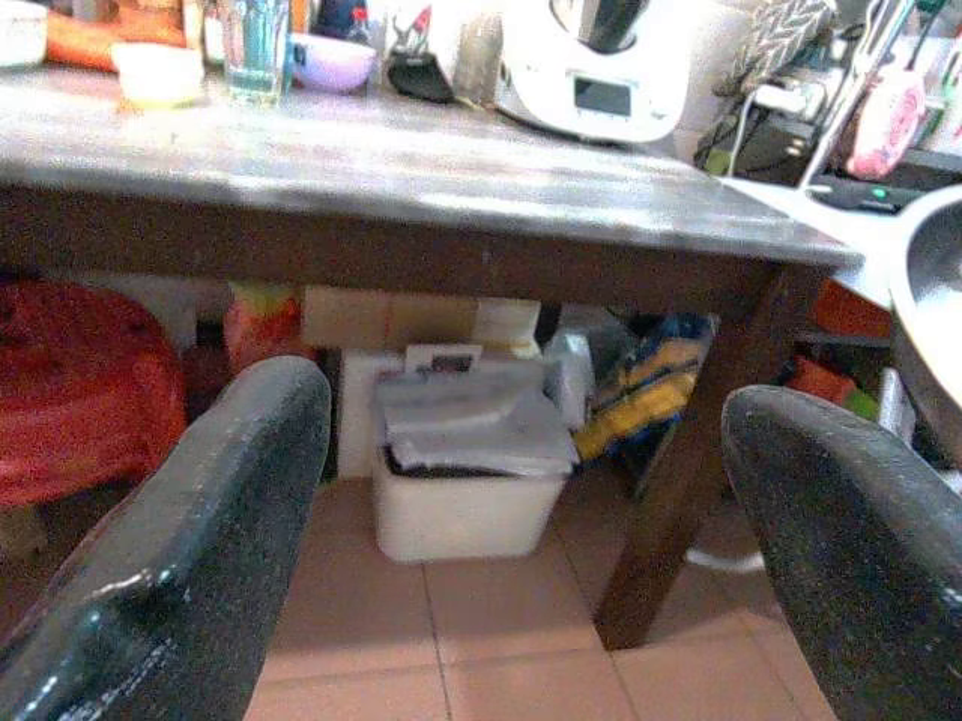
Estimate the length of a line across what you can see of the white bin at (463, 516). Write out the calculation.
Real span ≈ 30.3 cm
Endpoints: (374, 503), (545, 528)
Span in pixels = √((545 - 374)² + (528 - 503)²) = 173 px
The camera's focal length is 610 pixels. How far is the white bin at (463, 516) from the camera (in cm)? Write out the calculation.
Depth = focal length × real span / span in pixels = 610 × 30.3 / 173 = 106.8 cm
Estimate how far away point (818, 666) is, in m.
0.077
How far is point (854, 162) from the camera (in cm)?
88.2
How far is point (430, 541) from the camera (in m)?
1.042
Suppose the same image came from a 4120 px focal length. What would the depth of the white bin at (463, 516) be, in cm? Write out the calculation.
Depth = focal length × real span / span in pixels = 4120 × 30.3 / 173 = 721.6 cm
